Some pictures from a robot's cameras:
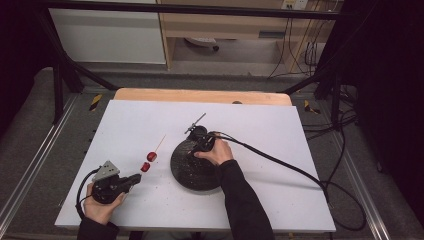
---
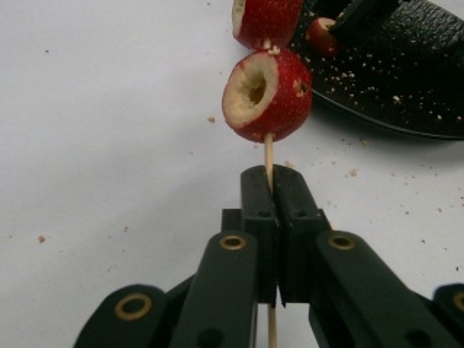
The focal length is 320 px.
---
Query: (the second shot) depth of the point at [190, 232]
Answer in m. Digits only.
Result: 0.15
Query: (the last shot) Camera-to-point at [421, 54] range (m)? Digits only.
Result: 0.26
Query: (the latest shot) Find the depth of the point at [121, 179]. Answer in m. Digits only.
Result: 0.16
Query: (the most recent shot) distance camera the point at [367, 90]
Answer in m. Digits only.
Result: 0.22
